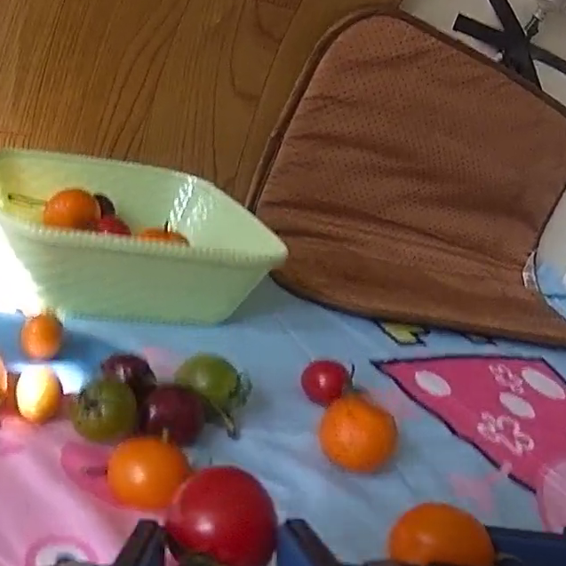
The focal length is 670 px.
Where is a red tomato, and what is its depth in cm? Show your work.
Pixel: (224, 523)
Edge pixels: (165, 526), (276, 526)
Span in pixels = 276 - 165 = 111 px
True span ≈ 2.6 cm
Distance from the camera = focal length × true span / span in pixels = 670 × 2.6 / 111 = 15.7 cm
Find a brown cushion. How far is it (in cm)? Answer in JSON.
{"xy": [409, 198], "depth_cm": 60.7}
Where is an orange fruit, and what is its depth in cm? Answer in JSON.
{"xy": [357, 431], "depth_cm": 29.8}
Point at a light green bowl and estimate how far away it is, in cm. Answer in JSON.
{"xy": [128, 283], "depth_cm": 34.9}
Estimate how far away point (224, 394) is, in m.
0.302
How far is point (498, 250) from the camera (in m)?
0.690
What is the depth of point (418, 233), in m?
0.634
